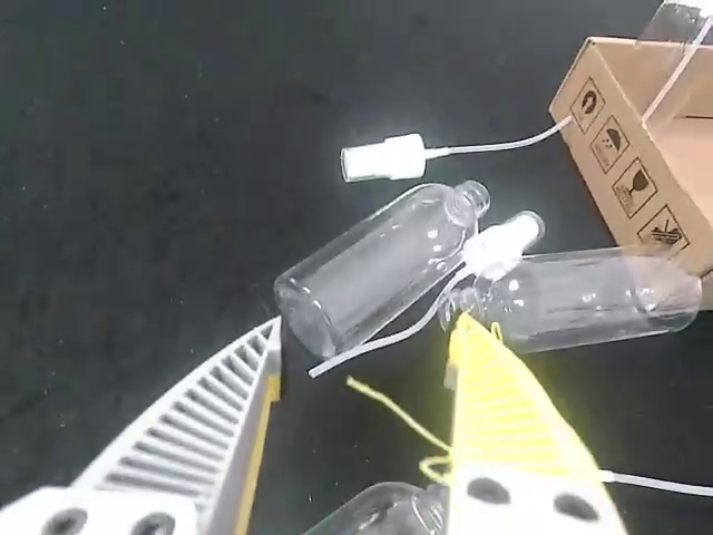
Out of point (72, 511) and point (287, 22), closest to the camera is point (72, 511).
Point (208, 461) is at a depth of 3.4 inches.
Looking through the camera, point (77, 167) is about 9.9 inches away.
From the lens, point (47, 373) is about 7.7 inches away.
